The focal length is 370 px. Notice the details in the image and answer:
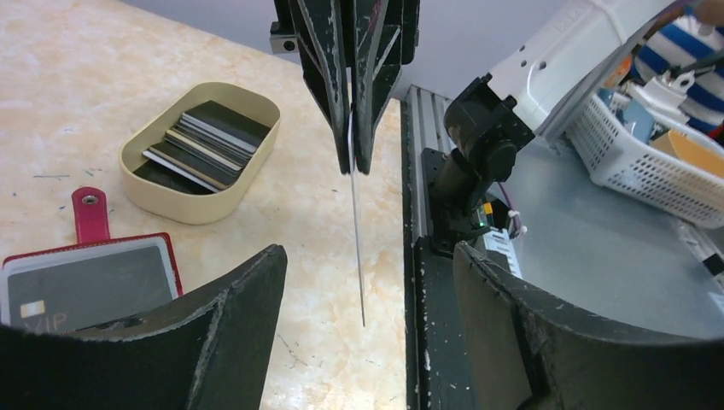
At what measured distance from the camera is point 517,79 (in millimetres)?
364

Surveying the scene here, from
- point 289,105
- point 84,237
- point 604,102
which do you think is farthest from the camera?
point 604,102

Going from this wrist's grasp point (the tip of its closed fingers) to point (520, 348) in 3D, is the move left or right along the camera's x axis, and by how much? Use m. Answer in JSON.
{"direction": "right", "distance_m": 0.034}

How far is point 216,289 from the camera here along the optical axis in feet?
0.310

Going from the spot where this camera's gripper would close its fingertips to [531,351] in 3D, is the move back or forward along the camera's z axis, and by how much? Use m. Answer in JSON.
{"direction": "back", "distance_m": 0.072}

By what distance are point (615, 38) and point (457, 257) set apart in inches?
12.80

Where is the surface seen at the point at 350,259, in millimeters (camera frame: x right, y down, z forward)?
(-18, 54, 369)

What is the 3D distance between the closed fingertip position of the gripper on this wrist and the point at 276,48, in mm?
129

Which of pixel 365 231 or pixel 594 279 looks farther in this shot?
pixel 594 279

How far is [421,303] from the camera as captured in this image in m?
0.358

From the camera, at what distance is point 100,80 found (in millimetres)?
423

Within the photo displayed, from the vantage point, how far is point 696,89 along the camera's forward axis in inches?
46.98

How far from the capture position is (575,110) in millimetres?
722

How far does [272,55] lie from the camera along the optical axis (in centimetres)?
60.9

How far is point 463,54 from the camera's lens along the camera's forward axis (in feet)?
2.196

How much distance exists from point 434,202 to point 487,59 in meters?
0.363

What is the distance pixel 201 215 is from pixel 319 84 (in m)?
0.193

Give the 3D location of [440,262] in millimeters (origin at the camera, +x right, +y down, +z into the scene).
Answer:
(79, 63, 405)

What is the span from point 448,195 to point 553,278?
0.545 ft

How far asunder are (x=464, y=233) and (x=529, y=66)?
189 millimetres

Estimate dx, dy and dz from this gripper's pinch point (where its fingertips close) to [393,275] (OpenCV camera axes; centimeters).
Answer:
(2.5, 5.2, 22.4)

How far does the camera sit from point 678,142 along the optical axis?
0.671m

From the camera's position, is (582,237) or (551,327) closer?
(551,327)

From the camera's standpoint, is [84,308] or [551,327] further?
[84,308]

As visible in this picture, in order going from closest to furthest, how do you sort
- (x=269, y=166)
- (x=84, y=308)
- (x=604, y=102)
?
(x=84, y=308) < (x=269, y=166) < (x=604, y=102)

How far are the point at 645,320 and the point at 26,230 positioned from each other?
2.114 feet

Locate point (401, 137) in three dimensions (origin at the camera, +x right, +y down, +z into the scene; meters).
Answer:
(0.053, -0.106, 0.579)
